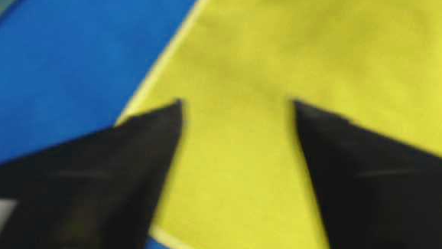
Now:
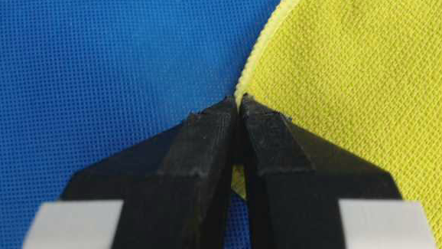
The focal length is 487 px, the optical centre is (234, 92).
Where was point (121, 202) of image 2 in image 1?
on the gripper
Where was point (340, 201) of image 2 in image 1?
on the gripper
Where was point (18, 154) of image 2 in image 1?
out of view
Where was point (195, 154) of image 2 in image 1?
on the gripper
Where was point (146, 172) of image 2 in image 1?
on the gripper
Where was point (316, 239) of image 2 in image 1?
on the gripper
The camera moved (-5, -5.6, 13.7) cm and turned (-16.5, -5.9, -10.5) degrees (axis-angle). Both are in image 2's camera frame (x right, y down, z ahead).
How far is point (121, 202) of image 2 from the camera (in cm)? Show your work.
Match in image 1: it moves with the camera, so can't triangulate
Estimated depth ≈ 7.4 cm
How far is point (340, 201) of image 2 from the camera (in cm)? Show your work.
Match in image 1: it moves with the camera, so can't triangulate
Estimated depth ≈ 7.7 cm
